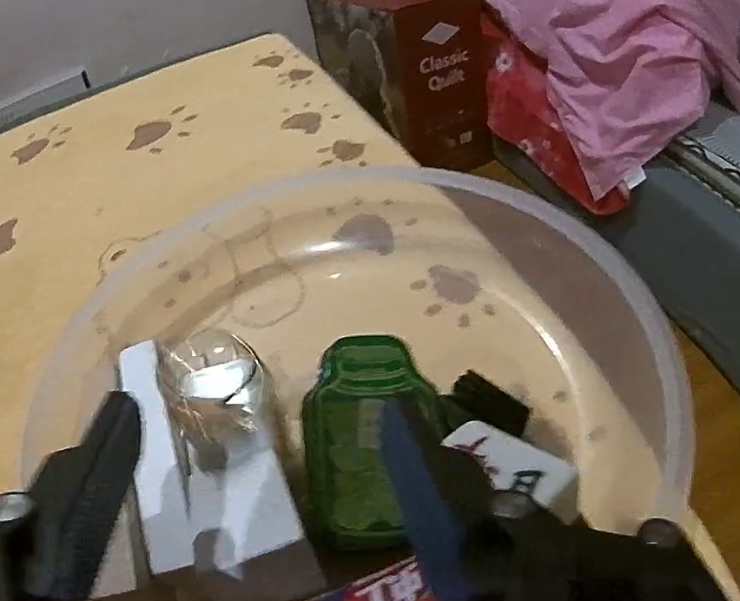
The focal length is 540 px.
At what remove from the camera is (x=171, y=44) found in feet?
4.900

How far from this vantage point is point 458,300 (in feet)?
0.749

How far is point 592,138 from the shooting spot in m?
1.065

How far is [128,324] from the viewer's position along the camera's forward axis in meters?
0.237

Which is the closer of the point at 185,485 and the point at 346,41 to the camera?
the point at 185,485

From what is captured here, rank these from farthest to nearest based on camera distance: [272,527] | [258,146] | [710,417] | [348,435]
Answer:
[710,417] → [258,146] → [348,435] → [272,527]

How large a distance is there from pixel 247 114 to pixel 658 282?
3.287ft

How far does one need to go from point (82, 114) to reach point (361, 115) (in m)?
0.279

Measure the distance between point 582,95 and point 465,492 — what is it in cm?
117.5

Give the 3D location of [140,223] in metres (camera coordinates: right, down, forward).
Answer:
(-0.135, -0.045, 0.294)

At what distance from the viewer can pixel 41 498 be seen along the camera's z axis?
0.071 meters

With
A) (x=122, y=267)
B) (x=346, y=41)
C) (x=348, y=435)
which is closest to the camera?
(x=348, y=435)

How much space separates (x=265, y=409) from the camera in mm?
173

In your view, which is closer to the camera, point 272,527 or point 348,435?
point 272,527

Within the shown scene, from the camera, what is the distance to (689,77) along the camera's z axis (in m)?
0.833

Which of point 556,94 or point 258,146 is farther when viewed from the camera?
point 556,94

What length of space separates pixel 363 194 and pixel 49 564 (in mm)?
213

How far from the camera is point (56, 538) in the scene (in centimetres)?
6.4

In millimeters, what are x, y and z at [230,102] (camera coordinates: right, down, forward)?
(-107, -157, 396)

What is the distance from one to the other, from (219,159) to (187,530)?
260mm

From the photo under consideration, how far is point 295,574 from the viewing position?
0.431ft

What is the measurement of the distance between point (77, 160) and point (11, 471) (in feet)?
0.896

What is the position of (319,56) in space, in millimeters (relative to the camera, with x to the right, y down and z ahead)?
(-143, -794, 1621)
